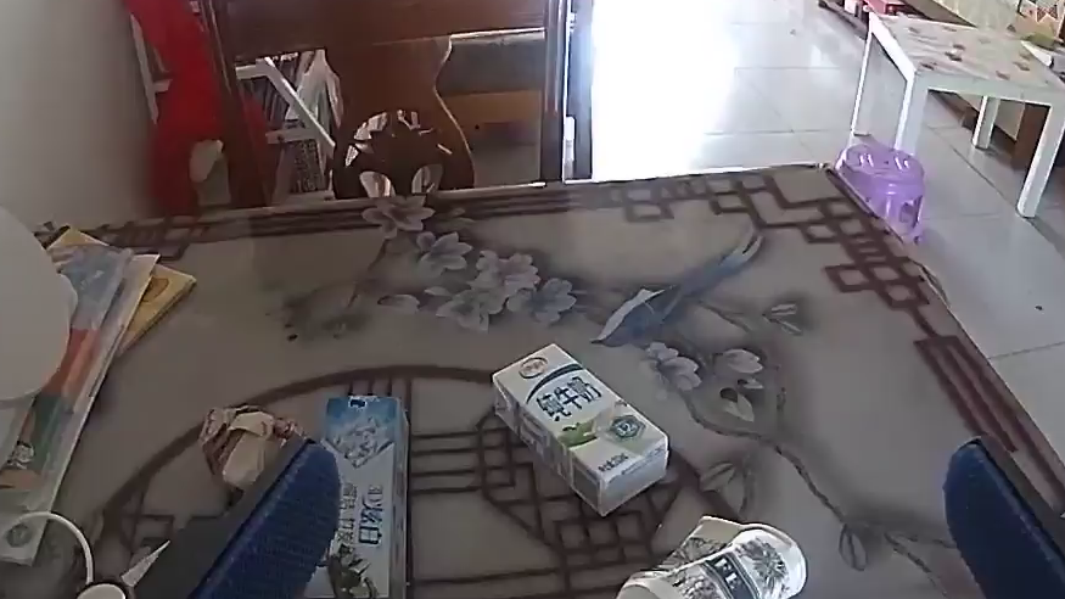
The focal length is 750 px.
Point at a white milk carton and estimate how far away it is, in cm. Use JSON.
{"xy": [560, 409], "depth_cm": 44.1}
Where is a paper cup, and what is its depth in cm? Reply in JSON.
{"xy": [729, 575], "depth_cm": 34.6}
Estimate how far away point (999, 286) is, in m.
1.867
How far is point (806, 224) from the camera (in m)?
0.694
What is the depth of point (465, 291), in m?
0.590
